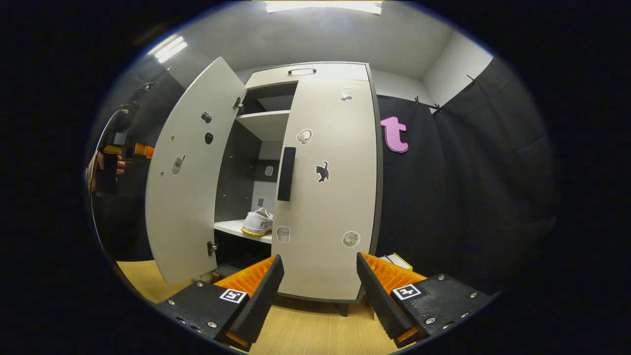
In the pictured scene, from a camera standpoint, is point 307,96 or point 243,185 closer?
point 307,96

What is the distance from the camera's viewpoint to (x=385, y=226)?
30.07 inches

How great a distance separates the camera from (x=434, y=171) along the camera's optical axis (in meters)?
0.745

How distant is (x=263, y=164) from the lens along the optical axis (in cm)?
78.7

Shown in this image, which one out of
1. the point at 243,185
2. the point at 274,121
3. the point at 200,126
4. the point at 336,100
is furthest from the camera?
the point at 243,185

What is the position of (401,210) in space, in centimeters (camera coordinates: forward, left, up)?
(76.0, -46.0, -18.2)

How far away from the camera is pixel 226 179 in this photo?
0.519m

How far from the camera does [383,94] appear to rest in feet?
4.435

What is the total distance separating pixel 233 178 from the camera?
57.0 cm

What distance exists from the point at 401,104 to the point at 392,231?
3.101 feet

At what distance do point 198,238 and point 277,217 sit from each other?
0.293m

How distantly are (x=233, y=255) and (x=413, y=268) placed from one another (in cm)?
95.6

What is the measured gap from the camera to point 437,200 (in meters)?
0.710

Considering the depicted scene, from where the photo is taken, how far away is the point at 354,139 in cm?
40.9

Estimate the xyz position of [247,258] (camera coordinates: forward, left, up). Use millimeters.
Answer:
(552, 293, -373)

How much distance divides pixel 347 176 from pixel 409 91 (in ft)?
5.971

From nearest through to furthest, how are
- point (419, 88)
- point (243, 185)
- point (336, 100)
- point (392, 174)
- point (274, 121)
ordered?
point (336, 100), point (274, 121), point (243, 185), point (392, 174), point (419, 88)

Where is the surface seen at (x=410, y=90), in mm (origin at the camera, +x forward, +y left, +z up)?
(1327, -1117, 1215)

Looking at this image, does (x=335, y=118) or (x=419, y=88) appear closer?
(x=335, y=118)

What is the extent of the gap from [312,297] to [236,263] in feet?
1.105

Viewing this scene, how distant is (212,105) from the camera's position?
0.361 meters

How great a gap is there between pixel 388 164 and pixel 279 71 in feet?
2.563

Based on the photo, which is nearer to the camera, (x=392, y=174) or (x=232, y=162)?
(x=232, y=162)
